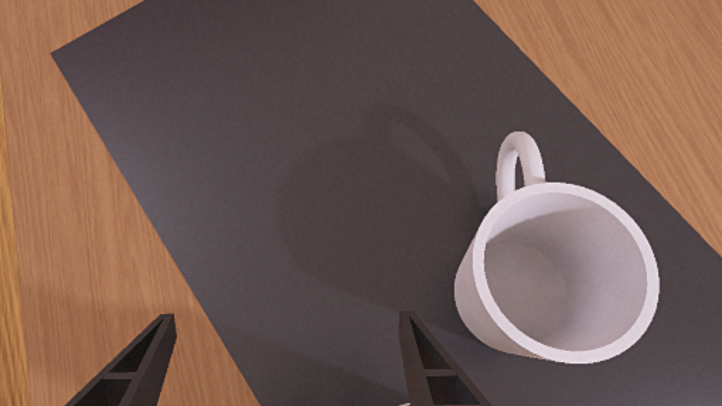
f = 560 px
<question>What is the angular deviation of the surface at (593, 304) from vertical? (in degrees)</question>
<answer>5 degrees.</answer>
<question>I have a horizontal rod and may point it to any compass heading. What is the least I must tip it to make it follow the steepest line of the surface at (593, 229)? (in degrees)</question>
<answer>85 degrees.</answer>
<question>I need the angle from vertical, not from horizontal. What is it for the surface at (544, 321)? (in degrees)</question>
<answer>90 degrees.</answer>
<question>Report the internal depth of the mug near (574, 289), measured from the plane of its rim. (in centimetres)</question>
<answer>7.5 centimetres.</answer>
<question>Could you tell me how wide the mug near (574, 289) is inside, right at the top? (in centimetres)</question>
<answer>7.1 centimetres.</answer>
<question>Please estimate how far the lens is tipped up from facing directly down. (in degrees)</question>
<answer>17 degrees.</answer>
